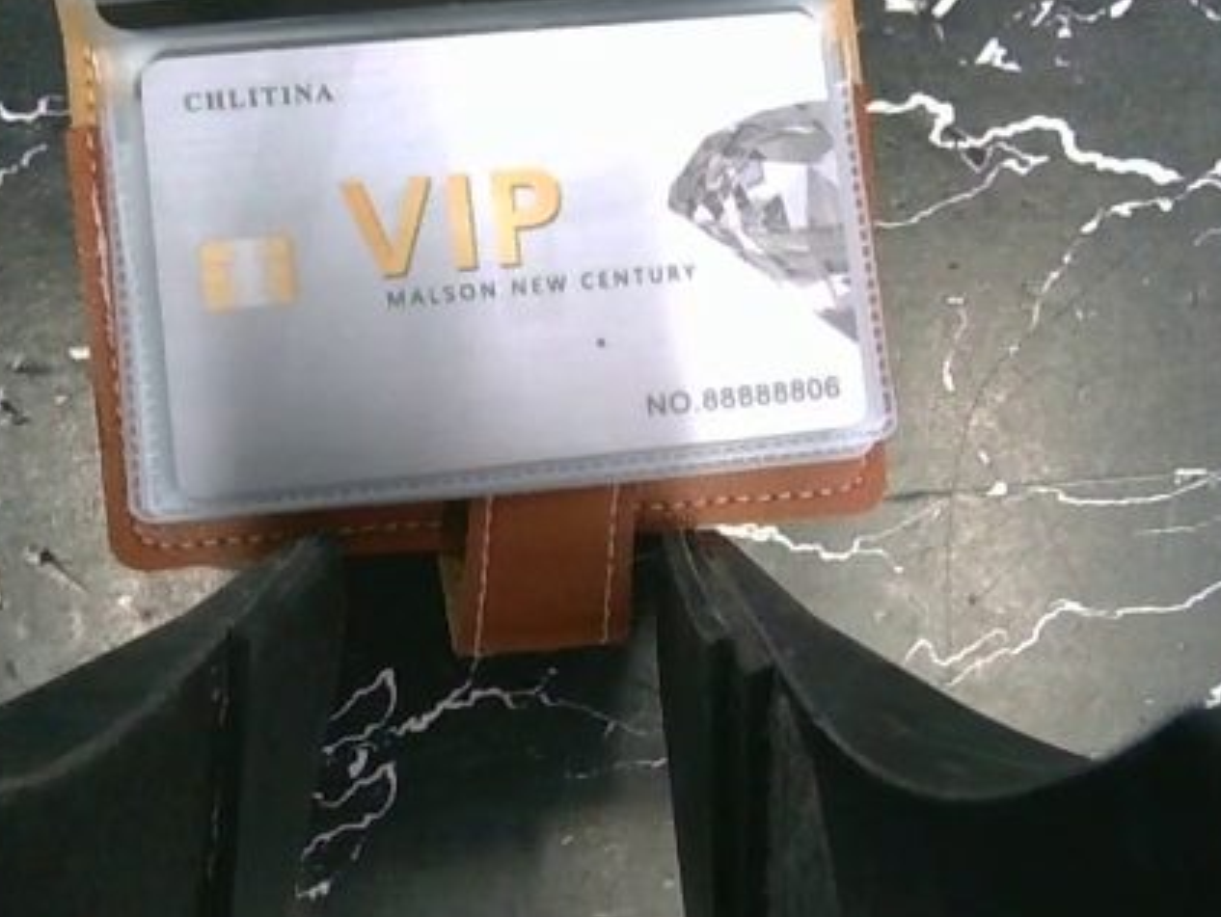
width of the silver VIP card in scene (millimeters): 53
the silver VIP card z distance from camera (millimeters): 134
the silver VIP card measured length (millimeters): 83
